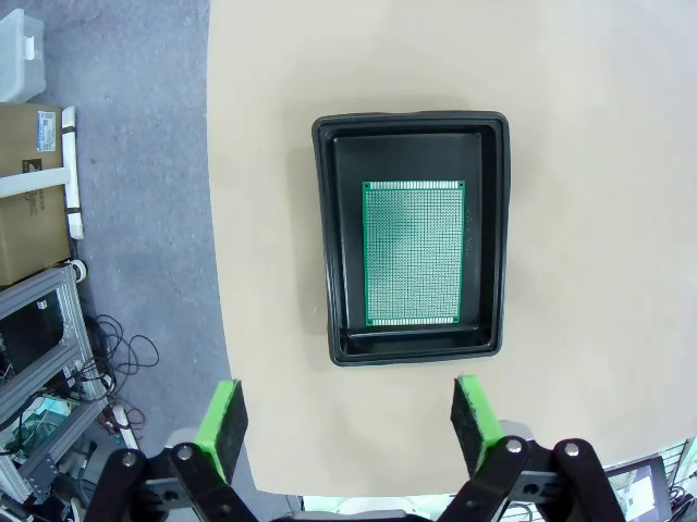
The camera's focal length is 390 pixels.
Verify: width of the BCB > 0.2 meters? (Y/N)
N

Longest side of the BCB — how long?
about 0.119 meters

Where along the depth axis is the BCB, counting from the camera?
about 0.309 meters

